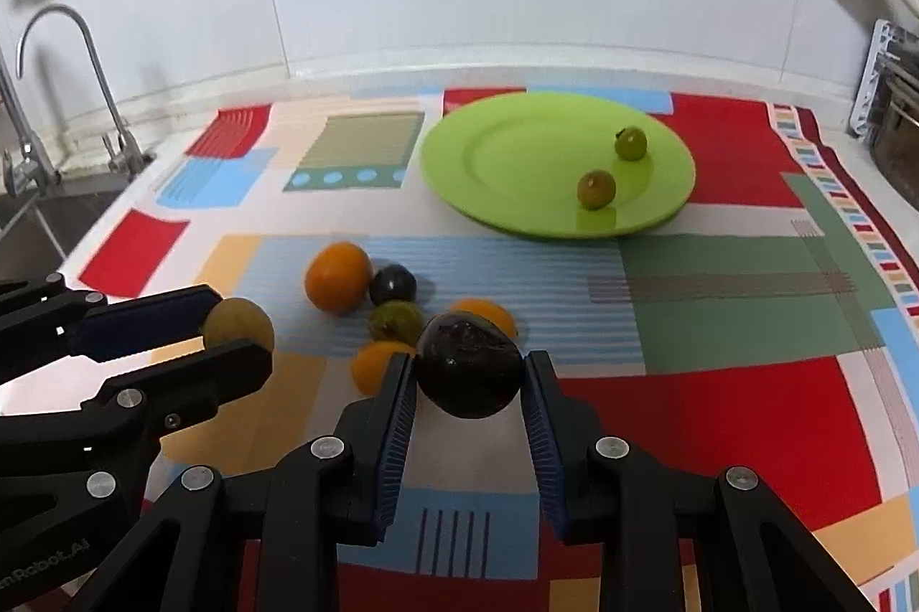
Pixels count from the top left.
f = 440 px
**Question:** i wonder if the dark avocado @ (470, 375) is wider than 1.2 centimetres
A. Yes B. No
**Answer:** A. Yes

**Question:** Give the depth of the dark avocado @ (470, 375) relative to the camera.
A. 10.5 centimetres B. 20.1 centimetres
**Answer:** A. 10.5 centimetres

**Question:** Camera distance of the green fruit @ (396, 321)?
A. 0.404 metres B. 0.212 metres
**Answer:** B. 0.212 metres

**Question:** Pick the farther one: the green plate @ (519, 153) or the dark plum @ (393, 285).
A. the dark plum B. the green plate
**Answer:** B. the green plate

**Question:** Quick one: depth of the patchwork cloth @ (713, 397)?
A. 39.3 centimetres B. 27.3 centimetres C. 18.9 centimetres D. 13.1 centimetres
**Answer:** C. 18.9 centimetres

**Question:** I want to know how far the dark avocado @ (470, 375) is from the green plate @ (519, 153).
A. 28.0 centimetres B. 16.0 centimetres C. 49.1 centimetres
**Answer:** A. 28.0 centimetres

